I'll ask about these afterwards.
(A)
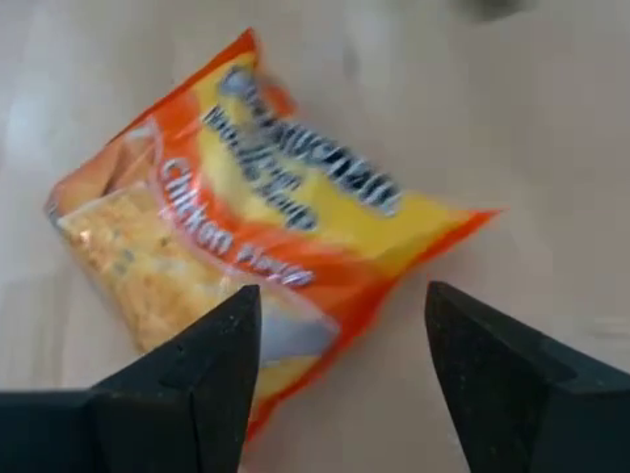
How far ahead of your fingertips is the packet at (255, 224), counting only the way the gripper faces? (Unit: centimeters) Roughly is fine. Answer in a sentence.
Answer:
Measured along the approach axis, the fingertips are short of the packet at (255, 224) by 3 centimeters.
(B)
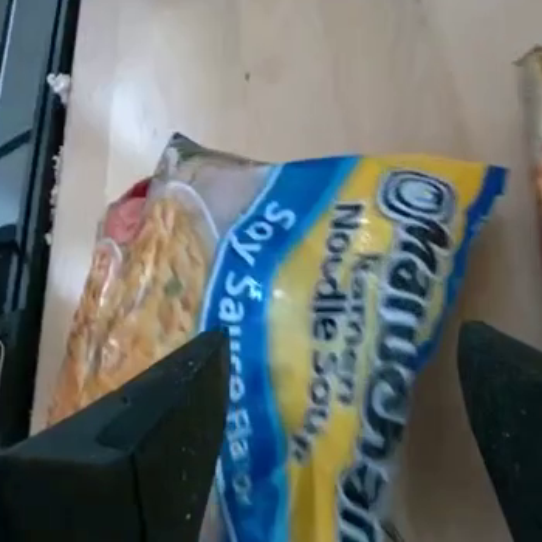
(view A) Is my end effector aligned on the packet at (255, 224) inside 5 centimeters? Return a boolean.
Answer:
true
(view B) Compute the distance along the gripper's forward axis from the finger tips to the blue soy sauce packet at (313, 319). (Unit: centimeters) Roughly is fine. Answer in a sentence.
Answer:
The fingertips would draw even with the blue soy sauce packet at (313, 319) after a forward move of 1 centimeter.
